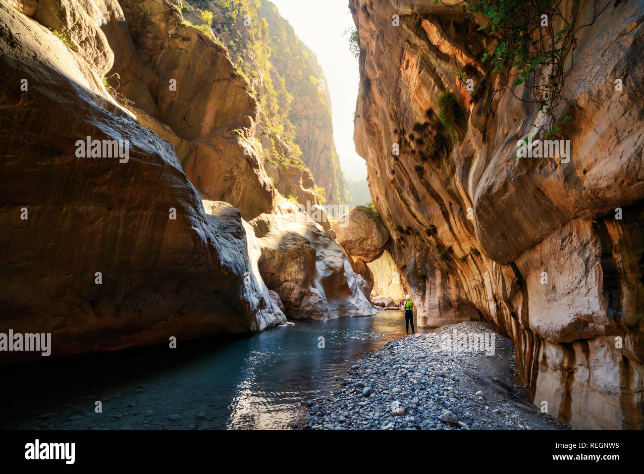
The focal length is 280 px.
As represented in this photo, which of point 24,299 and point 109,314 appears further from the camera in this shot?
point 109,314

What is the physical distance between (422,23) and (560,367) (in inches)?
431

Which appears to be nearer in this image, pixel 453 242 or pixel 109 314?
pixel 109 314

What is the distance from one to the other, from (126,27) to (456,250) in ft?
70.5

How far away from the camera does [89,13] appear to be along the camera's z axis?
9.21 meters

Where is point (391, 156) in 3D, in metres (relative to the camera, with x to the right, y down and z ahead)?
(4.07, -4.72, 16.62)

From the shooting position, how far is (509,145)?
557 cm

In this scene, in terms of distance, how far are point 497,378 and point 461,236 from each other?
7.11 m

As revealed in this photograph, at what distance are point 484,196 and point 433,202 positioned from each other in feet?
28.1

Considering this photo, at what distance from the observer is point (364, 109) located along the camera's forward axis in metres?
19.1

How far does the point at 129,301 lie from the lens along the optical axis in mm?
9039

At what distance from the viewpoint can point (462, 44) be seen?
8758 mm

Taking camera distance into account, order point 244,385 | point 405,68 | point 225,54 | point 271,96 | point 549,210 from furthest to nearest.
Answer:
point 271,96 → point 225,54 → point 405,68 → point 244,385 → point 549,210

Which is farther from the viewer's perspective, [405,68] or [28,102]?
[405,68]

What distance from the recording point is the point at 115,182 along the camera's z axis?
7.48 metres

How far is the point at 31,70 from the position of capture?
572 centimetres

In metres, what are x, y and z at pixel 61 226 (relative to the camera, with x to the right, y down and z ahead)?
(-6.43, -0.26, 7.02)

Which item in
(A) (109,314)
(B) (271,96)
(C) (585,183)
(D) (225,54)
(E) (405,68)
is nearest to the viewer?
(C) (585,183)

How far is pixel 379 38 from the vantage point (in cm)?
1408

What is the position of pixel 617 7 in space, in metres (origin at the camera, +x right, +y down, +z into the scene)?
(3.76, -2.93, 3.63)

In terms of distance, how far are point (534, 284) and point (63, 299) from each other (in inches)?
449

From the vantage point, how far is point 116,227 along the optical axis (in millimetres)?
7848

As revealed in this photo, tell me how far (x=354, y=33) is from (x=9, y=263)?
20821mm
